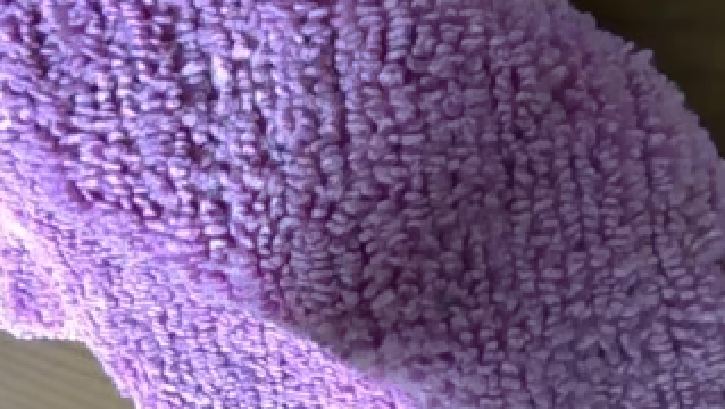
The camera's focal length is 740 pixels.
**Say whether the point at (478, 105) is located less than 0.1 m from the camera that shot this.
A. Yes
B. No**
A.

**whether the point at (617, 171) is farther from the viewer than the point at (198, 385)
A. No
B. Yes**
A.

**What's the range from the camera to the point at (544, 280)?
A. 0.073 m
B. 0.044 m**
A.

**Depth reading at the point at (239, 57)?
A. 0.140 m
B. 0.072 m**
B.

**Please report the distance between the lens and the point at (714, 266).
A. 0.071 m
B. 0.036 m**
A.

